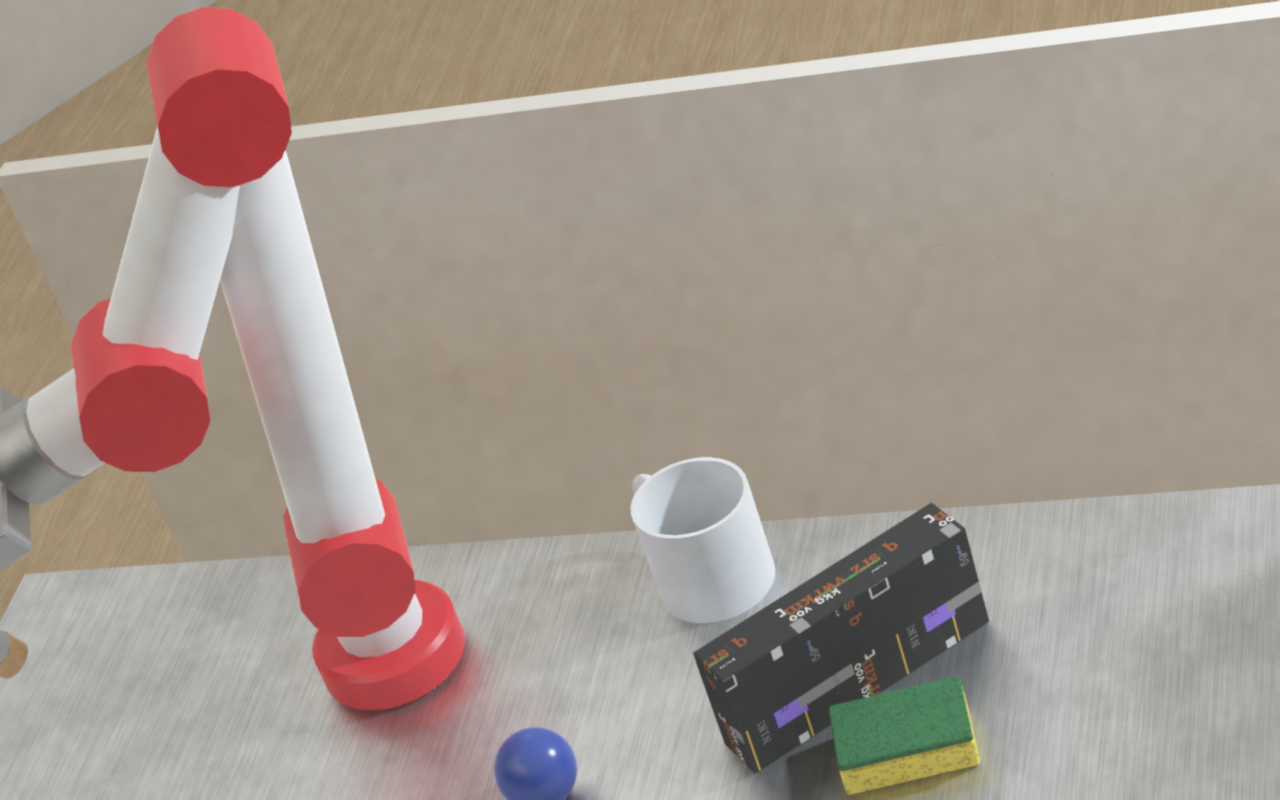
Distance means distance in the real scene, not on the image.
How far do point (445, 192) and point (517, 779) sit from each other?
556 mm

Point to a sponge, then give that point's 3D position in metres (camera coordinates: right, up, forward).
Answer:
(903, 735), at (0.172, -0.219, 1.775)

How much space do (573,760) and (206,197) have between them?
45.0 centimetres

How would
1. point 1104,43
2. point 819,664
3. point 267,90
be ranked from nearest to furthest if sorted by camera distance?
point 267,90 < point 819,664 < point 1104,43

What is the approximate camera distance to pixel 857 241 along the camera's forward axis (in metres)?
2.127

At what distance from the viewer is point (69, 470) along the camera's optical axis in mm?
1788

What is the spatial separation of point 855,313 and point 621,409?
0.233 metres

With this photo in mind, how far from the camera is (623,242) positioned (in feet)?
7.129

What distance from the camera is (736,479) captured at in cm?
196.0

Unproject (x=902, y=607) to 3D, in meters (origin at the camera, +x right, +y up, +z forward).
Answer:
(0.176, -0.139, 1.829)

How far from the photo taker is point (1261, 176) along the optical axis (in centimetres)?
201.6

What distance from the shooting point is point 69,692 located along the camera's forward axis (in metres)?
2.091

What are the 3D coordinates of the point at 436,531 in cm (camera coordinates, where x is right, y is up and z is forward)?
(-18.1, -11.7, 242.3)

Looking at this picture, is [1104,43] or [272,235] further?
[1104,43]

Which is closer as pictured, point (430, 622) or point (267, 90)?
point (267, 90)

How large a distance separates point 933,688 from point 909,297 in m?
0.444

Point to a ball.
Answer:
(535, 766)

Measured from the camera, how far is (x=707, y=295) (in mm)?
2191

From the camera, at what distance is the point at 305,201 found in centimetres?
221.0
